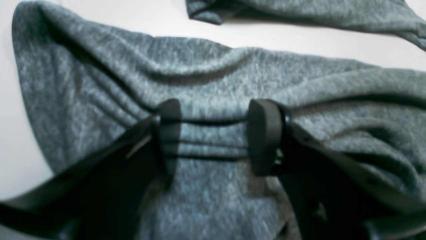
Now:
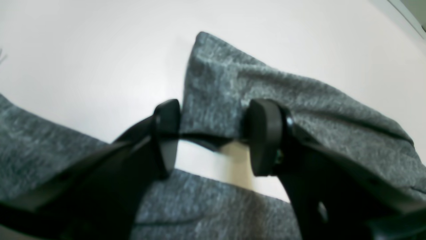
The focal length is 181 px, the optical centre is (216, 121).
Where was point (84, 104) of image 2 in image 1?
[109, 12]
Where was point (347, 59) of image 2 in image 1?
out of view
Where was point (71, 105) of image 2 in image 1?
[101, 15]
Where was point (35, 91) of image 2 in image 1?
[76, 12]
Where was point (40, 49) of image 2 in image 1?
out of view
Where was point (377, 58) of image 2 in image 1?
out of view
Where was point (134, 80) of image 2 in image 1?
out of view
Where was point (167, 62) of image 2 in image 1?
out of view
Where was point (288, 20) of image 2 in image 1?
out of view
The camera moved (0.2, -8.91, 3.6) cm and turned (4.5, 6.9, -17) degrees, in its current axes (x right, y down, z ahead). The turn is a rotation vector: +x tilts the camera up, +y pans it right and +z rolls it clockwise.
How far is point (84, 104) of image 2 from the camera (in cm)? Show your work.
Match in image 1: (109, 12)
Lens distortion: small
With the camera's turn undone = (109, 12) rotated by (-4.5, -6.9, 17) degrees = (121, -6)
Disparity in y = -6 - 104 = -110 px
Pixels from centre = -6 - 121 = -127 px
Depth = (focal length × move down - pixels from centre × move ahead) / disparity = (181 × (-8.91) - (-127) × 3.6) / (-110) = (-1612.71 - (-457.2)) / (-110) = -1155.51 / (-110) = 10.5 cm
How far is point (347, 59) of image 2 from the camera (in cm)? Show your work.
Match in image 1: out of view, so can't triangulate
Estimated depth ≈ 20.1 cm
